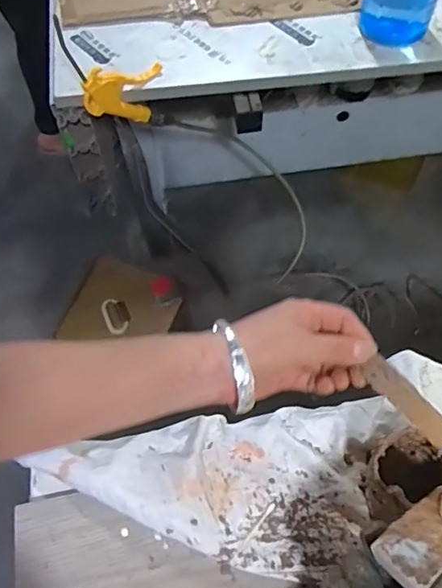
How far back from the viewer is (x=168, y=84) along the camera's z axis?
80.1 centimetres

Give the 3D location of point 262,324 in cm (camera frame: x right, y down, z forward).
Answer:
(3.0, 2.2, 38.2)

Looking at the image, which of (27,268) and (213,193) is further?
(27,268)

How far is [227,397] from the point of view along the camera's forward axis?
0.386 m

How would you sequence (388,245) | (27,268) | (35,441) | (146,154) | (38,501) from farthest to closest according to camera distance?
(27,268)
(388,245)
(146,154)
(38,501)
(35,441)

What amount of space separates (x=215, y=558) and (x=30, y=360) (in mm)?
223

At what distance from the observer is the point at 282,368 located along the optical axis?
39.1 centimetres

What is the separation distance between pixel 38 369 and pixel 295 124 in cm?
110.1

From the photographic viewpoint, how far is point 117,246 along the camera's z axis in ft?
6.643

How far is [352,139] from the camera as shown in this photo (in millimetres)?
1387

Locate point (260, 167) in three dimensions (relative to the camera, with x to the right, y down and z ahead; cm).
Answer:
(10.6, -33.6, 145.0)

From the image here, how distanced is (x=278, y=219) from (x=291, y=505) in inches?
60.22

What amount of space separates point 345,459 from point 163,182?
111.0cm

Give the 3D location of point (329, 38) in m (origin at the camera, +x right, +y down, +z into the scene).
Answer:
(0.165, -0.388, 0.833)

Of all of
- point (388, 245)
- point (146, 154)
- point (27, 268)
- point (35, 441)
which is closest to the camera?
point (35, 441)

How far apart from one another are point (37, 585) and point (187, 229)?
5.177 ft

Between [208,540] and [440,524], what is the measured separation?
0.636 feet

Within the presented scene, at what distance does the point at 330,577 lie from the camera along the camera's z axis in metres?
0.420

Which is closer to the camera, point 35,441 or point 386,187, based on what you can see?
point 35,441

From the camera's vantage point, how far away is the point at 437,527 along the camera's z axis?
325 millimetres

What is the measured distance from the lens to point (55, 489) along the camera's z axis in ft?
1.596

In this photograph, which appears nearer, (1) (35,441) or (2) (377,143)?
(1) (35,441)

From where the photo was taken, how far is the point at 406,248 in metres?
1.683
